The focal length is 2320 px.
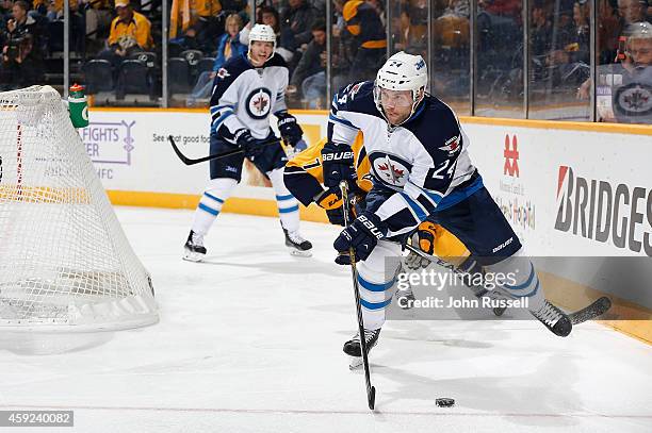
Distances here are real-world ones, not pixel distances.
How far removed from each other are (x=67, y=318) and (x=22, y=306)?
0.68 feet

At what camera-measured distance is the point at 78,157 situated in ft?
28.9

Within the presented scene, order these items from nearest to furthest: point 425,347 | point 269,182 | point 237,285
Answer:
point 425,347, point 237,285, point 269,182

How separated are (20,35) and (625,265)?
12.4 m

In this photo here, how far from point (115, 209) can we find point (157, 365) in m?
9.82

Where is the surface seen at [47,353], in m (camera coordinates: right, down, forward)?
(-0.93, 0.46, 7.73)

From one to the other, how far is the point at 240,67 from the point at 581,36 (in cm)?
239

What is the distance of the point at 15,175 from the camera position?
29.8 ft

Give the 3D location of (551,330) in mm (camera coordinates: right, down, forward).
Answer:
(775, 392, 7977)

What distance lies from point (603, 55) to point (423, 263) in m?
1.21

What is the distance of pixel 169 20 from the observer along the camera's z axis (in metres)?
18.5

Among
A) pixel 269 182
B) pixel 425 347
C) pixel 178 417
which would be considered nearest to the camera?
pixel 178 417

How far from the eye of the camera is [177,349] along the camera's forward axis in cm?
797

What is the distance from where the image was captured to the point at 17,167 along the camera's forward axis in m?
9.11

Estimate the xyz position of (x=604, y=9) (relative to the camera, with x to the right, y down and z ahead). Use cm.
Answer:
(120, -90, 1003)

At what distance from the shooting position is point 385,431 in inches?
231

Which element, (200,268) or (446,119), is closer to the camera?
(446,119)

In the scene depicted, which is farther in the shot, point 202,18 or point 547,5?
point 202,18

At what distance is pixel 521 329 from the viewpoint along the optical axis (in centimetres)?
866

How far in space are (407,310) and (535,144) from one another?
1115 millimetres

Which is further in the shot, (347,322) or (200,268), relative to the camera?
(200,268)

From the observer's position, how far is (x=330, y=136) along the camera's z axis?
25.5 ft

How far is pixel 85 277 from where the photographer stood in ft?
28.0
